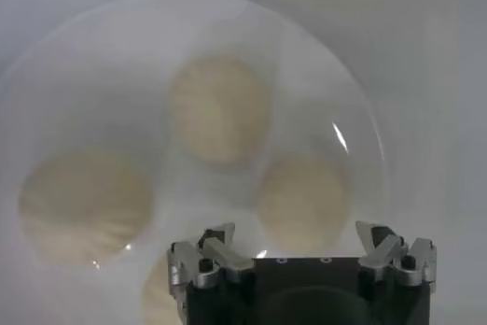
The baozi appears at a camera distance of 25.2 cm.
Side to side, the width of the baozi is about 7.9 cm.
